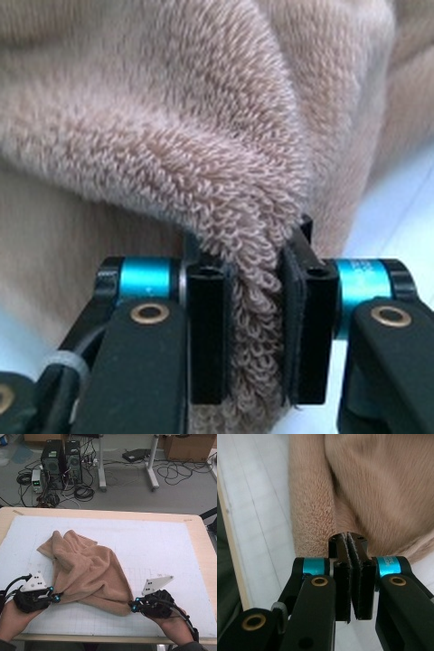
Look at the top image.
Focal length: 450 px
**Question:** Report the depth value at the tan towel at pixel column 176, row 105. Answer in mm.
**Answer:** around 98 millimetres

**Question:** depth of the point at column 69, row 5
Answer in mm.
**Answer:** around 100 millimetres

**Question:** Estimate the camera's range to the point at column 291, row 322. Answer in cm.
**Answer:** around 8.4 centimetres

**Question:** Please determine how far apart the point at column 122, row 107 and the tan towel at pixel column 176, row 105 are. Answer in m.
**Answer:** around 0.012 metres

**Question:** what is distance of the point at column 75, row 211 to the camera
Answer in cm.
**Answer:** around 11.3 centimetres

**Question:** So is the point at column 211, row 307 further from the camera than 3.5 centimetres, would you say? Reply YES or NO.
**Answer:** YES

